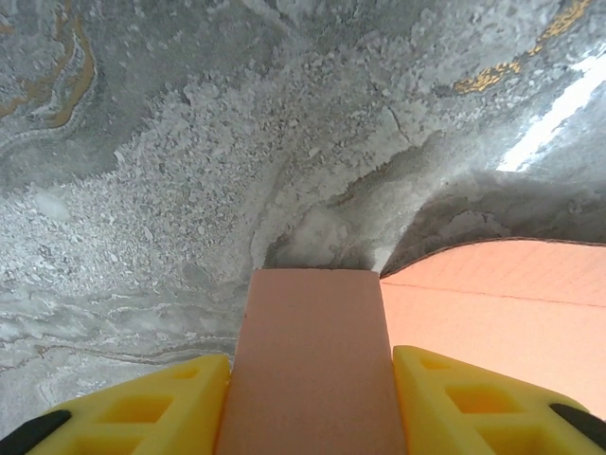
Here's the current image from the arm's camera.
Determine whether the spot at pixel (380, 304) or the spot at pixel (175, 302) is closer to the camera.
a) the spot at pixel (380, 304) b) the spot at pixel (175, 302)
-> a
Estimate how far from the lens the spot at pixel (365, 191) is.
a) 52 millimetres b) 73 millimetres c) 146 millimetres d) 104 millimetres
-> d
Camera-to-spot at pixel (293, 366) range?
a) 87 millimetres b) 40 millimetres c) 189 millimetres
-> a
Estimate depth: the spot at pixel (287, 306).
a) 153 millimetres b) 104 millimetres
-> b
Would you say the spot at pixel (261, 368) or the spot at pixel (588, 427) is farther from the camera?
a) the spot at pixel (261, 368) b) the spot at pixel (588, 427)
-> a
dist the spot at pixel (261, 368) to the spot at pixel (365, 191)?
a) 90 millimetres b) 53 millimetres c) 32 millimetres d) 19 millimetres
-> b
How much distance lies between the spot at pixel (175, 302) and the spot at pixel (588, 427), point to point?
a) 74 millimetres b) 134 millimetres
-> b
